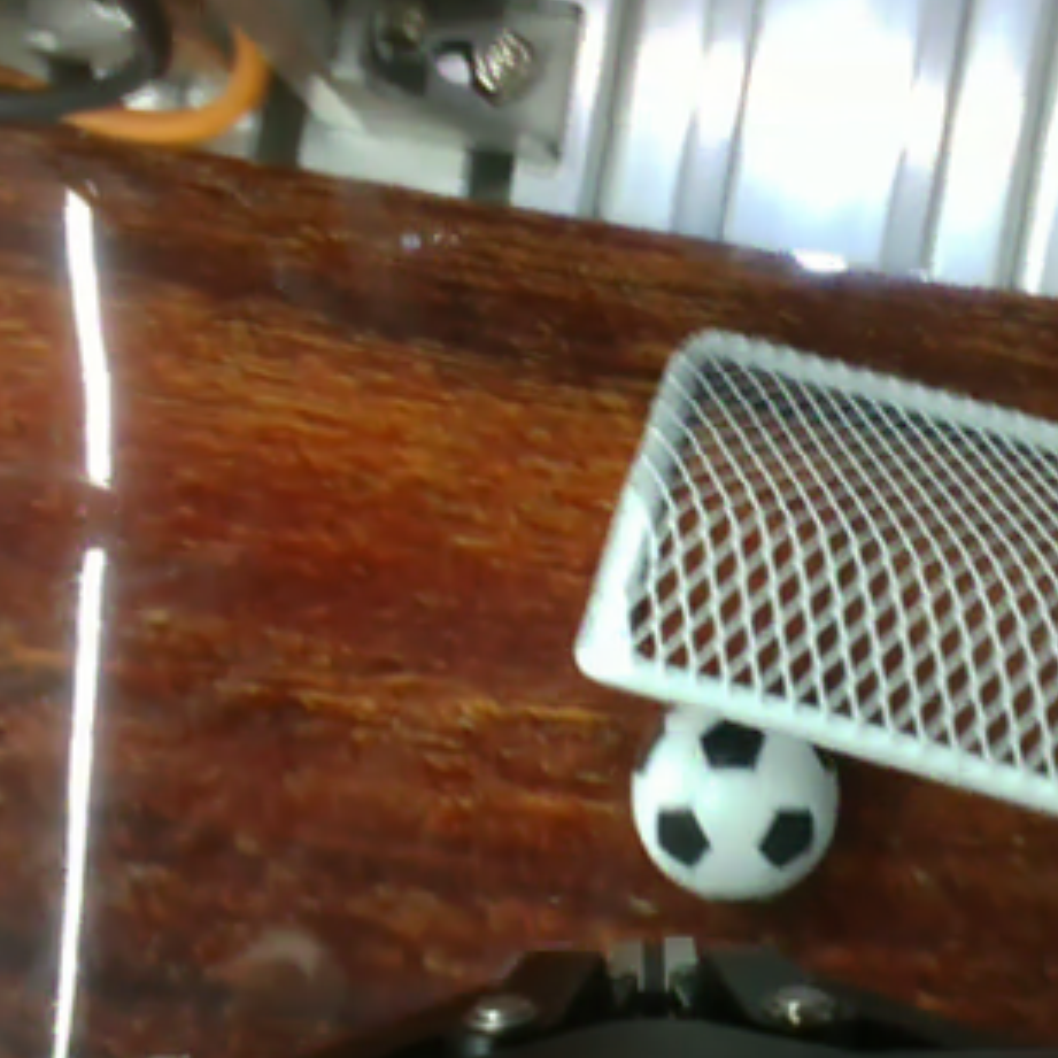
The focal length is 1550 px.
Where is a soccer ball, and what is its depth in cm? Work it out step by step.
Position in the image: (732, 787)
Edge pixels: (632, 783), (827, 840)
Size in the image = sqrt((827 - 632)**2 + (840 - 783)**2) = 203 px
Physical size ~ 3.3 cm
Distance from the camera = focal length * physical size / size in the image = 1550 * 3.3 / 203 = 25.2 cm
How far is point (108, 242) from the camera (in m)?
0.28
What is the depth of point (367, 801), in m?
0.28
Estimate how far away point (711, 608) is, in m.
0.22
